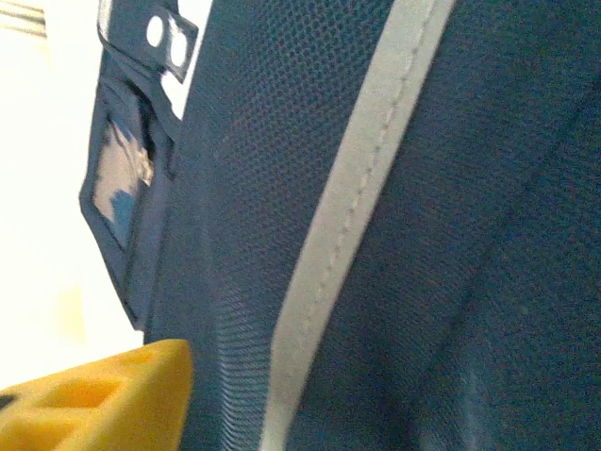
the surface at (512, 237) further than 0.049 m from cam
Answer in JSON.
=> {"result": true}
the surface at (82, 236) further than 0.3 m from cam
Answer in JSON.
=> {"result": true}
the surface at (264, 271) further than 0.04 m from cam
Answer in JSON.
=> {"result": true}
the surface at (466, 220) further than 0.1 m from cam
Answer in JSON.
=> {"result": false}
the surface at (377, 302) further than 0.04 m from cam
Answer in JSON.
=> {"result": true}
